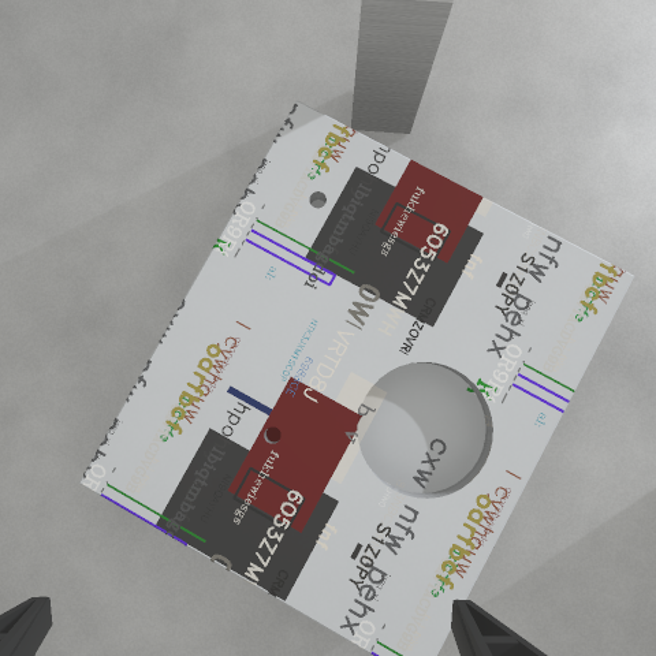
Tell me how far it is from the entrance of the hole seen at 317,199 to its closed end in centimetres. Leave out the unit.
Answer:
0.7
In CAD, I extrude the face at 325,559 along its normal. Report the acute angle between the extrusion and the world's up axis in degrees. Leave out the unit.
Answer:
0
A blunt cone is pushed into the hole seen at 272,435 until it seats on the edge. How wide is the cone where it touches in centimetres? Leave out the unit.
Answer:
0.4
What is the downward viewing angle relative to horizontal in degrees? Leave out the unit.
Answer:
85
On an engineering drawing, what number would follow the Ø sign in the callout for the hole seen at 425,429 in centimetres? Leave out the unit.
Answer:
3.3
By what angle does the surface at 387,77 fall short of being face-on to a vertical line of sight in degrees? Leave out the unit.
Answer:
90
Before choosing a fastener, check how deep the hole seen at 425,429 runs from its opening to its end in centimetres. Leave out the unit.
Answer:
0.7
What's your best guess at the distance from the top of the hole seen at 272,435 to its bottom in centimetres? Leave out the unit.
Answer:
0.4
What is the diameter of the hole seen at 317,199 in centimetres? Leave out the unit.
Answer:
0.4
